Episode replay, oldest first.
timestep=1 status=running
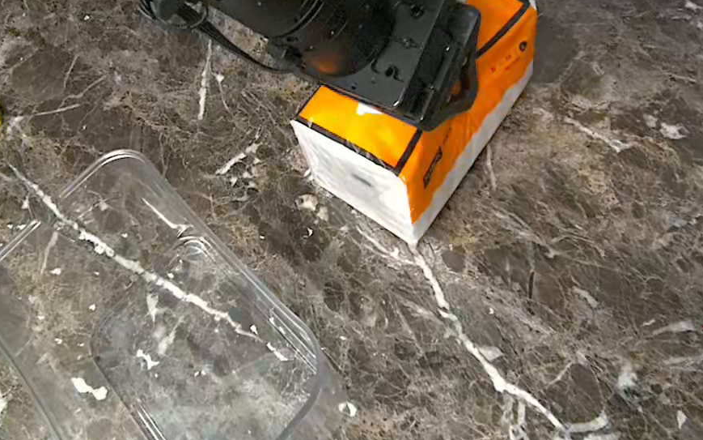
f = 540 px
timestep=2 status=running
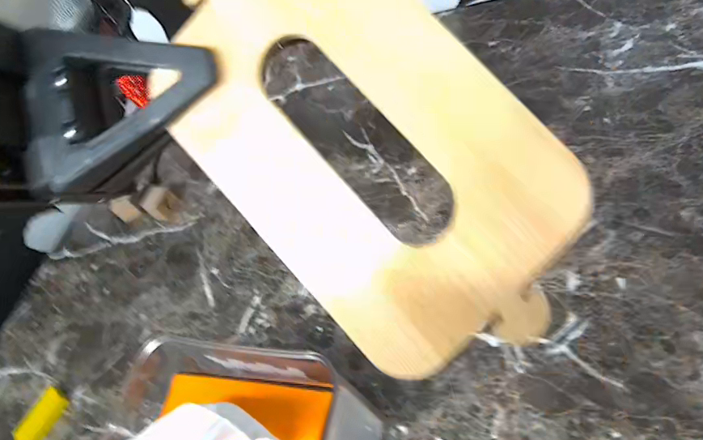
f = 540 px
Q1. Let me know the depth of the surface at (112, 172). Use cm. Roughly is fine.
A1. Along the camera's viewing axis, the surface at (112, 172) is 23 centimeters out.

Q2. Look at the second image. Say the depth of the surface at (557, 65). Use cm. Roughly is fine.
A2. By my estimate, the surface at (557, 65) is 53 centimeters from the camera.

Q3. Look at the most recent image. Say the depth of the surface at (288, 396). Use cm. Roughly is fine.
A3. The estimated depth of the surface at (288, 396) from the camera is 37 centimeters.

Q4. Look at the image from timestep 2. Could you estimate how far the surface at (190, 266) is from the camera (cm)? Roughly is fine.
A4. Seen from the camera, the surface at (190, 266) lies at a depth of 62 centimeters.

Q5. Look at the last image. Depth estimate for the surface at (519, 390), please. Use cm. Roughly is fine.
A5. Measured from the camera, the surface at (519, 390) is 39 centimeters away.

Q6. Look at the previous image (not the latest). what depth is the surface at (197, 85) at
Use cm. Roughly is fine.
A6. The depth of the surface at (197, 85) is 46 centimeters.

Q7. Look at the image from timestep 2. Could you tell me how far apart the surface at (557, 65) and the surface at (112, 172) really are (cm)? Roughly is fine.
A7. The surface at (557, 65) and the surface at (112, 172) are 44 centimeters apart.

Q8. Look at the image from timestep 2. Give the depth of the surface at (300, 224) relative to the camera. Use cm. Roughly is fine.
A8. The surface at (300, 224) lies at roughly 23 centimeters from the camera.

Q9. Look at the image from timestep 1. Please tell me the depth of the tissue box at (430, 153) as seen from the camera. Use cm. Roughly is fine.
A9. The depth of the tissue box at (430, 153) is 34 centimeters.

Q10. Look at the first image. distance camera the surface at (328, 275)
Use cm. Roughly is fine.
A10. The camera sees the surface at (328, 275) at a depth of 38 centimeters.

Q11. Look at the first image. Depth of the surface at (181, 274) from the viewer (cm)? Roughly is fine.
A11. From where the picture was taken, the surface at (181, 274) is about 39 centimeters away.

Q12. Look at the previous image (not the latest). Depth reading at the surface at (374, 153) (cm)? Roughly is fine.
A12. From the lens, the surface at (374, 153) is about 32 centimeters away.

